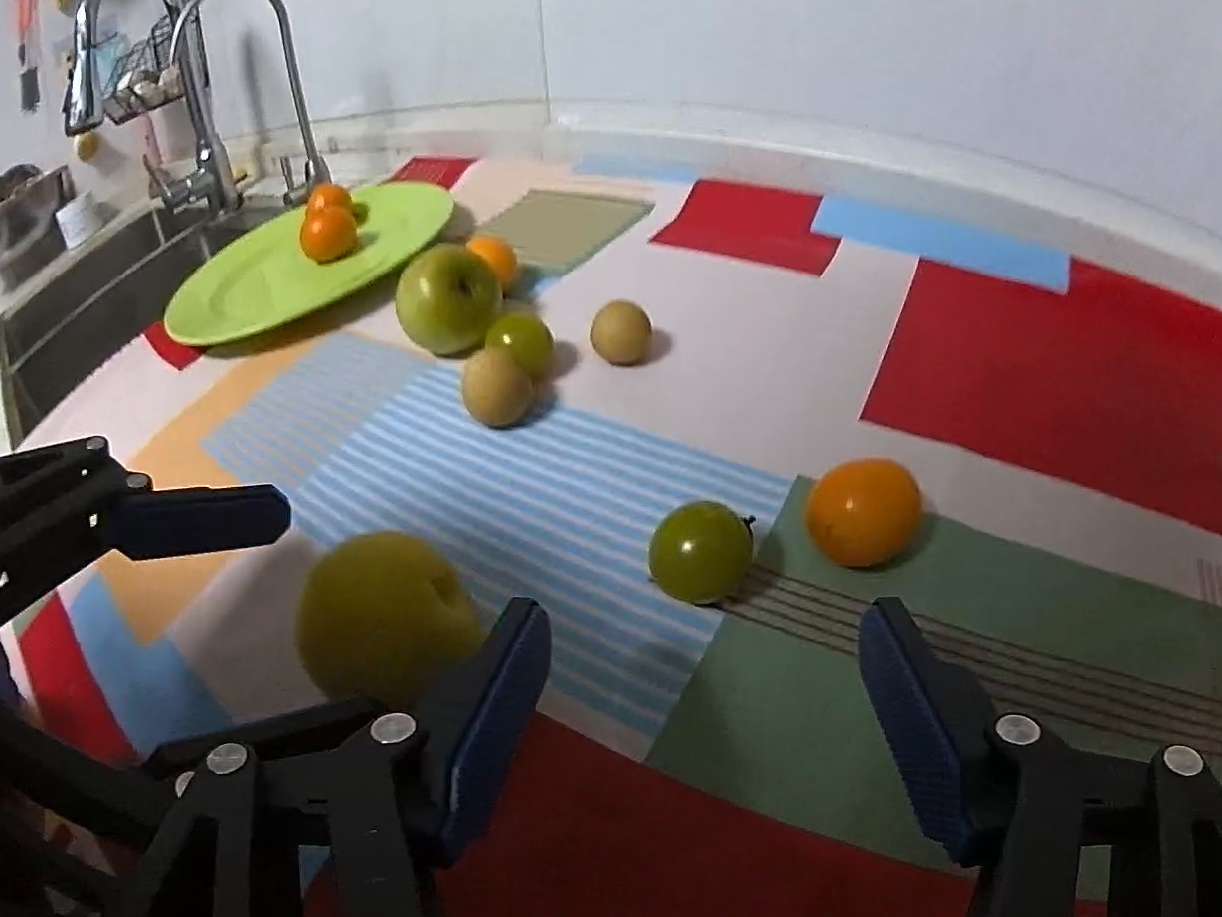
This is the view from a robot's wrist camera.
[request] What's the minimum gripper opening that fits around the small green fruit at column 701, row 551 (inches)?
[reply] 1.1in
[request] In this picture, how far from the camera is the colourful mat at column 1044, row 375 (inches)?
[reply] 9.8in
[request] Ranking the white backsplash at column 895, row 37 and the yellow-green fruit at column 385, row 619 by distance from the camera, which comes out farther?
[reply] the white backsplash
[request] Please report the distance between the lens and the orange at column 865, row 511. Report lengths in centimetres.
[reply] 16.6cm
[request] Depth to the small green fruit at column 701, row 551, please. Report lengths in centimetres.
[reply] 15.8cm
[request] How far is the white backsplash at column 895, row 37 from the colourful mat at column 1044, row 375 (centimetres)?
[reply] 22.1cm
